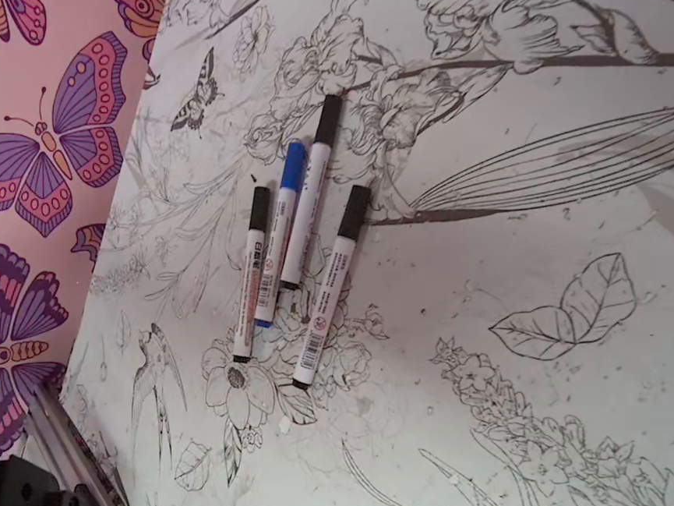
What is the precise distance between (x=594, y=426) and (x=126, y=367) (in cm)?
44.1

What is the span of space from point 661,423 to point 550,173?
0.122m

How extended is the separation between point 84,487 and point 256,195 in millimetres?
382

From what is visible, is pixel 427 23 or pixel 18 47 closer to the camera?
pixel 427 23

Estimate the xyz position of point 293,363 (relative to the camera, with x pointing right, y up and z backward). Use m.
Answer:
(-0.035, -0.078, -0.392)

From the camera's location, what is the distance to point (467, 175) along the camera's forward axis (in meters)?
0.340

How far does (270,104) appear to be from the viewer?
18.50 inches

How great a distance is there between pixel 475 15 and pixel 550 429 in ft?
0.752

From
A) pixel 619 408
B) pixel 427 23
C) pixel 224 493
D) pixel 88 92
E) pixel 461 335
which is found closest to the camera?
pixel 619 408

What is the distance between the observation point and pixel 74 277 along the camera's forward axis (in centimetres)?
69.6

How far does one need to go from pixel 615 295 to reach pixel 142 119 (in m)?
0.524

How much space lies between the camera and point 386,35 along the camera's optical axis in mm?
403

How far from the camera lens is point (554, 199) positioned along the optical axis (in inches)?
12.11

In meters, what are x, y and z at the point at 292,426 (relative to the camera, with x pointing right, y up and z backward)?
(-0.034, -0.119, -0.380)

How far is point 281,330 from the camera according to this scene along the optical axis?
0.407 meters

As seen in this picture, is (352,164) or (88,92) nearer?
(352,164)

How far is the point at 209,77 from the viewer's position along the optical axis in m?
0.540

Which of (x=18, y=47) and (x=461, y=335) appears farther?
(x=18, y=47)

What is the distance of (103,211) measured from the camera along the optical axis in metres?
0.709

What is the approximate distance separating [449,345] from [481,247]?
5.4cm

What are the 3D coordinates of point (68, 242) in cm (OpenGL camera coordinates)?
(-37.5, 1.7, -68.0)

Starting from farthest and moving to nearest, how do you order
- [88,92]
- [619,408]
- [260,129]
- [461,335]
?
[88,92] → [260,129] → [461,335] → [619,408]

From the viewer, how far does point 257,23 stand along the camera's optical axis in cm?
50.6
